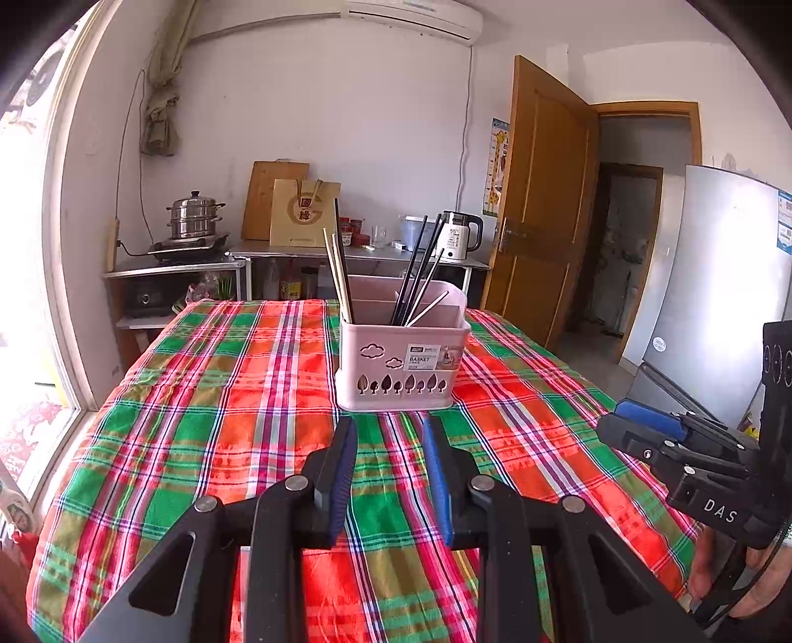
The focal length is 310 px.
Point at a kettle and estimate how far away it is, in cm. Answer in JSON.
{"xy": [455, 235], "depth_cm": 130.3}
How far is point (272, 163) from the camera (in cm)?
129.8
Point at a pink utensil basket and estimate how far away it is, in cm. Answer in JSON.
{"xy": [391, 367], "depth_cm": 34.1}
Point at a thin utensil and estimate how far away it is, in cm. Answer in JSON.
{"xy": [400, 300], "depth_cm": 35.2}
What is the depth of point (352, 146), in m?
1.394
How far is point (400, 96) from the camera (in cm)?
130.3
